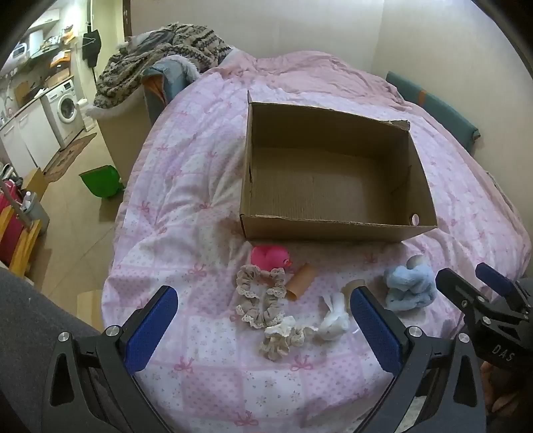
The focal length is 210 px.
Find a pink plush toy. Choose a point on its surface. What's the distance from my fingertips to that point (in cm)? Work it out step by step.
Where the fingertips would meet: pixel (263, 280), depth ≈ 13.1 cm
Pink plush toy: pixel (269, 257), depth ≈ 24.4 cm
Ahead = object depth − fingertip depth = 24.4 − 13.1 = 11.3 cm
Right of the fingertips ≈ 0.7 cm
Down from the fingertips ≈ 0.2 cm
Straight-line distance = √(ahead² + right² + down²) = √(11.3² + 0.7² + 0.2²) = 11.3 cm
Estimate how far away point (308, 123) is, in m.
0.30
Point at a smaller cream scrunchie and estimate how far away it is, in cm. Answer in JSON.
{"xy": [282, 336], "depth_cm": 17.4}
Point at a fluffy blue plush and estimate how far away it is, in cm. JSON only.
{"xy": [411, 286], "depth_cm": 19.6}
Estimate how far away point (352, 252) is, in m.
0.29
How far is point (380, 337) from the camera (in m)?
0.07
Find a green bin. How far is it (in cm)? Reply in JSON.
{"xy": [100, 182], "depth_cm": 83.6}
